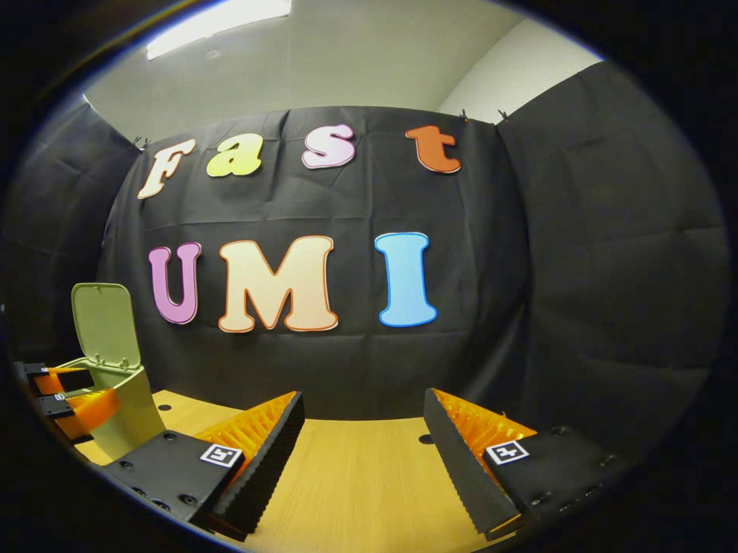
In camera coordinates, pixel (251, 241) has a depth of 724 millimetres.
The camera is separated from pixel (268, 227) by 739 millimetres.
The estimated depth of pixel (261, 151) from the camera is 775 millimetres.
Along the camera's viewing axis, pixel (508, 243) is 786 millimetres out.
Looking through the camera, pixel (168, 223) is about 690 millimetres away.
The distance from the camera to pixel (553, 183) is 636 millimetres.
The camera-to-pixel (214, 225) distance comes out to 713 millimetres.
